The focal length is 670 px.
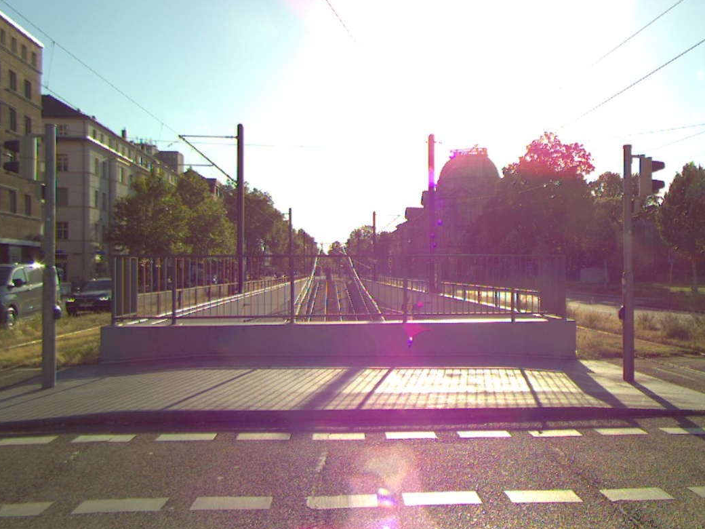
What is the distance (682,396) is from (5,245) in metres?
57.1

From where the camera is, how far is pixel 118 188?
73.9 meters

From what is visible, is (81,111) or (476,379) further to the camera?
(81,111)

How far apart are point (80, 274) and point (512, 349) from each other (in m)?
56.3

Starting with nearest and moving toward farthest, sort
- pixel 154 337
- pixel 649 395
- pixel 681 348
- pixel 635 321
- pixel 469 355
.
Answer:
1. pixel 649 395
2. pixel 469 355
3. pixel 154 337
4. pixel 681 348
5. pixel 635 321

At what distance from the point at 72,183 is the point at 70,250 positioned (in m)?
6.71

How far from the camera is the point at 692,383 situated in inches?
343

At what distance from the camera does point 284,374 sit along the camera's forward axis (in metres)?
8.86

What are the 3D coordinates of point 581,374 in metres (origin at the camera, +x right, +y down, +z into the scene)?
(3.20, 1.47, 8.99)

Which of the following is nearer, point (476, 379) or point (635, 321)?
point (476, 379)

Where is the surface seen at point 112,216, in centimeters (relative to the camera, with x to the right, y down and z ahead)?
(-2485, -480, 7361)

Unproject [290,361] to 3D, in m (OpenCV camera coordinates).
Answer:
(-0.88, 1.37, 9.99)

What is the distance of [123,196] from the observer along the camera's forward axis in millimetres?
74110

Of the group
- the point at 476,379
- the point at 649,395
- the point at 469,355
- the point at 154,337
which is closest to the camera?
the point at 649,395

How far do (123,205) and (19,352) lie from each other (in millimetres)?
61655

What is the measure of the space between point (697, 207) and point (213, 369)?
3540 cm

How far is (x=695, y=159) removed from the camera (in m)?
37.7

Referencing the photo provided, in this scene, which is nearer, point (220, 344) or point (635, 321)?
point (220, 344)

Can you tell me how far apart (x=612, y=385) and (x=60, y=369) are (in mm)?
7761

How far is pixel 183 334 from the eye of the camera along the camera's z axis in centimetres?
1163

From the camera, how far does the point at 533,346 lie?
1185 cm

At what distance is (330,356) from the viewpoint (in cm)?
1054

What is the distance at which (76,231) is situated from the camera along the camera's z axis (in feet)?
240
